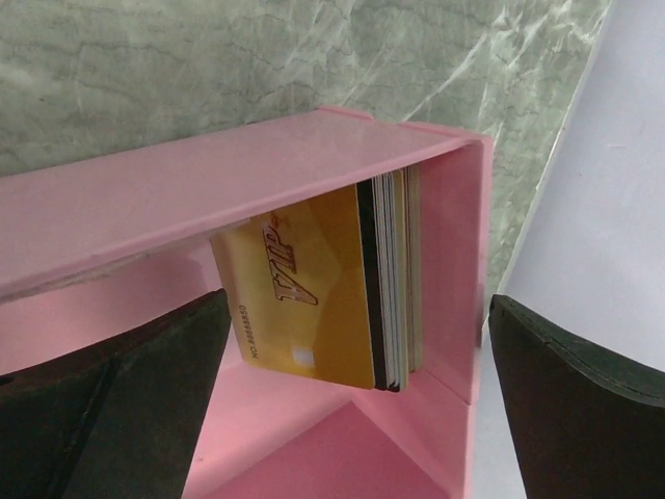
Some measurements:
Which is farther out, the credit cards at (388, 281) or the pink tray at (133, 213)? The credit cards sits farther back.
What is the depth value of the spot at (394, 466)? About 194mm from the camera.
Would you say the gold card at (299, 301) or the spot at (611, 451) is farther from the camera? The gold card at (299, 301) lies farther out.
